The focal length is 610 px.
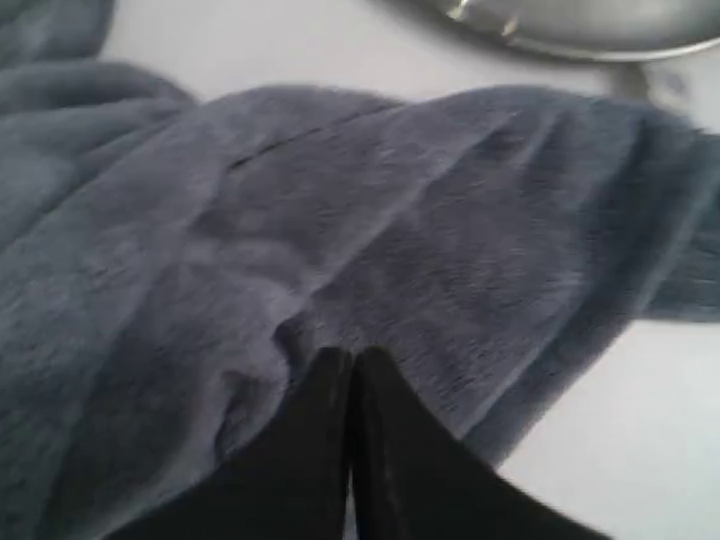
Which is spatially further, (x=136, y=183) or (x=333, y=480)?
(x=136, y=183)

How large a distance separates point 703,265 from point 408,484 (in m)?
0.225

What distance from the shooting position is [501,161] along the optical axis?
23.5cm

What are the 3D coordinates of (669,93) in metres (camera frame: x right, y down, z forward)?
(0.138, -0.079, 0.279)

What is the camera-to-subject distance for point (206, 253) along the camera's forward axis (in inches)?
7.20

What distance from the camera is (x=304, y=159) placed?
20.3 cm

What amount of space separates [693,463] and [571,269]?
0.093 meters

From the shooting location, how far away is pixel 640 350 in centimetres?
25.6

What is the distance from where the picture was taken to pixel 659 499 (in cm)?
24.6

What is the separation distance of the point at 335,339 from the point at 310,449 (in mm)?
134

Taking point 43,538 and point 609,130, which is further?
point 609,130

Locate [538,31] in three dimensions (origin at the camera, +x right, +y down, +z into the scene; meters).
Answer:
(0.079, -0.106, 0.274)

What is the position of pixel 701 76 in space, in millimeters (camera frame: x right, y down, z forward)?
(154, -87, 282)

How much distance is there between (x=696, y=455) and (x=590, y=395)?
0.046m

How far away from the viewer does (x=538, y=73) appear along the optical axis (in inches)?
10.88

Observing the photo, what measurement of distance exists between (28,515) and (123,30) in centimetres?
20.5

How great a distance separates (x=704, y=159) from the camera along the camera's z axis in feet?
0.769

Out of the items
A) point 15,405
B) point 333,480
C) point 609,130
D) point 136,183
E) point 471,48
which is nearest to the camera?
point 333,480

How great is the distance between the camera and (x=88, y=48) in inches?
9.59

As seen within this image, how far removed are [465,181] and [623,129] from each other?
0.070m

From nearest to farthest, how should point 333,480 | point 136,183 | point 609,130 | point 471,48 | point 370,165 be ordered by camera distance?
1. point 333,480
2. point 136,183
3. point 370,165
4. point 609,130
5. point 471,48

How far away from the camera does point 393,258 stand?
222mm
